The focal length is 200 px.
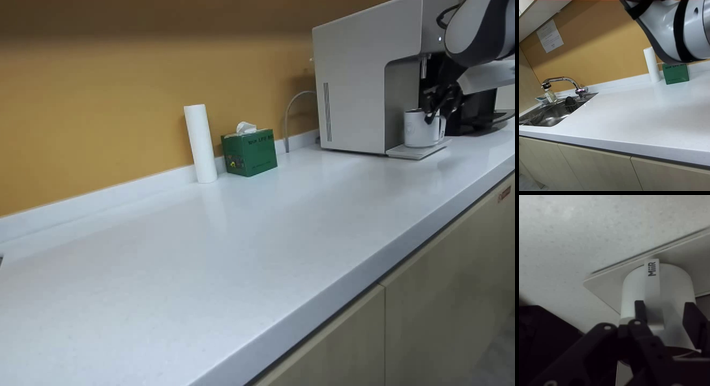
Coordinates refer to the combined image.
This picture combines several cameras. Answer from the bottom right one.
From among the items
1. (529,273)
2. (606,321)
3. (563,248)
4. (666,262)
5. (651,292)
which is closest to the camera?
(651,292)

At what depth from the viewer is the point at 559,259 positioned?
0.870 feet

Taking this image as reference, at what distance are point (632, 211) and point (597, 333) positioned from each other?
13.5cm

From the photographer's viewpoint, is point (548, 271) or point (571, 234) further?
point (548, 271)

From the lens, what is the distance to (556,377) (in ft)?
0.28

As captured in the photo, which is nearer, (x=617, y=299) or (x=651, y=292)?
(x=651, y=292)

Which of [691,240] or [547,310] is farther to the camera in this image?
[547,310]

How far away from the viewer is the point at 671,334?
0.548 ft

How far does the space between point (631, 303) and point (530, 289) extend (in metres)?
0.20

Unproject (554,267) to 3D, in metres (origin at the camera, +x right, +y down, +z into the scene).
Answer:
(-0.080, -0.031, 0.280)

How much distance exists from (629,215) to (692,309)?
11.4cm

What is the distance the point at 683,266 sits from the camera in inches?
8.81

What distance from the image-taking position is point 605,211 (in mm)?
203

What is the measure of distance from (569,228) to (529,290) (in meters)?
0.15

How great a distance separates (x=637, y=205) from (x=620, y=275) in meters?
0.08

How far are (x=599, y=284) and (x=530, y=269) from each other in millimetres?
102

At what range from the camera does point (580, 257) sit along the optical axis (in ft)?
0.85

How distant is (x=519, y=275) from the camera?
302mm

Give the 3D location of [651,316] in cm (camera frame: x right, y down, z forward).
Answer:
(3.1, 2.1, 16.4)

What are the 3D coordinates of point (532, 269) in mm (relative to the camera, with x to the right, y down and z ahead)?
(-112, -30, 287)

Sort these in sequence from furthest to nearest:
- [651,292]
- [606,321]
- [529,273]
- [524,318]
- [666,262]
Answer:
[606,321]
[524,318]
[529,273]
[666,262]
[651,292]

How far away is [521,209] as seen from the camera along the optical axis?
21.3 cm

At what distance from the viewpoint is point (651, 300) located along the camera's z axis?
0.566ft
